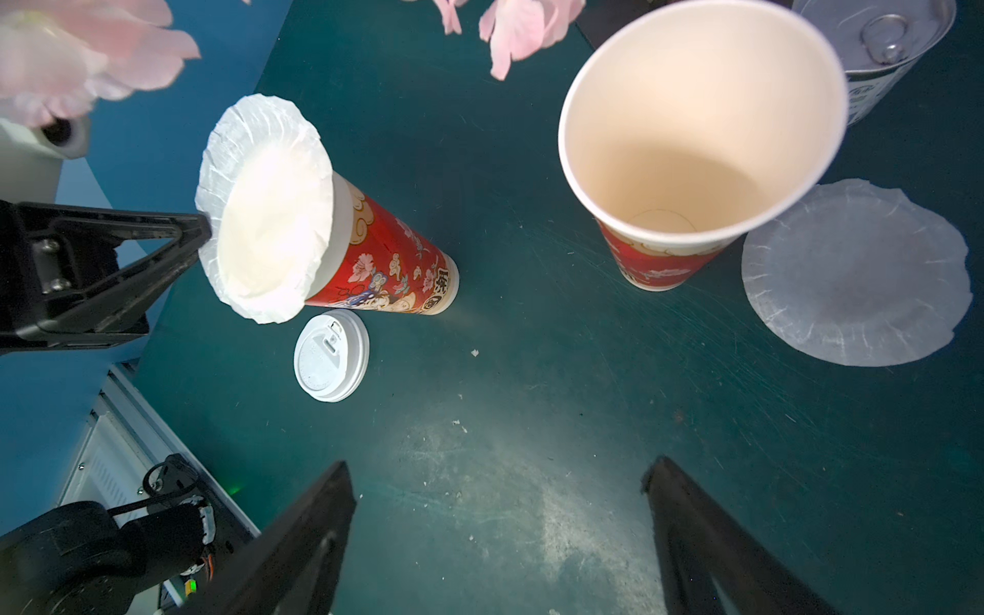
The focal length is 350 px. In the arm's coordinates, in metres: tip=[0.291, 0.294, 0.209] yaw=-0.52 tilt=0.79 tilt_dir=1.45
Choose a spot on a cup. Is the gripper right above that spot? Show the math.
Cup: pixel (705, 111)
Going straight down, the gripper lands at: (583, 428)
Error right in the image ≈ 0.078 m
Error up in the image ≈ 0.137 m
Image right, in the arm's axes = (cos(yaw), sin(yaw)) = (cos(-0.52), sin(-0.52)) = (0.868, -0.497)
Image up, in the arm's axes = (-sin(yaw), cos(yaw)) = (0.497, 0.868)
Move = error right × image right + error up × image up = 0.078 × (0.868, -0.497) + 0.137 × (0.497, 0.868) = (0.136, 0.080) m
Goal = tip + move = (0.291, 0.294) + (0.136, 0.080) = (0.427, 0.374) m
Distance to move = √(0.136² + 0.080²) = 0.158 m
Lined up (within 0.02 m)? 0.158 ≥ 0.02, so no
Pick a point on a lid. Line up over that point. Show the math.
Lid: pixel (333, 342)
Going straight down, the gripper lands at: (583, 428)
Error right in the image ≈ -0.244 m
Error up in the image ≈ 0.071 m
Image right, in the arm's axes = (cos(yaw), sin(yaw)) = (cos(-0.52), sin(-0.52)) = (0.868, -0.497)
Image up, in the arm's axes = (-sin(yaw), cos(yaw)) = (0.497, 0.868)
Move = error right × image right + error up × image up = -0.244 × (0.868, -0.497) + 0.071 × (0.497, 0.868) = (-0.177, 0.183) m
Goal = tip + move = (0.291, 0.294) + (-0.177, 0.183) = (0.114, 0.477) m
Distance to move = √((-0.177)² + 0.183²) = 0.255 m
Already lined up (within 0.02 m)? 0.255 ≥ 0.02, so no
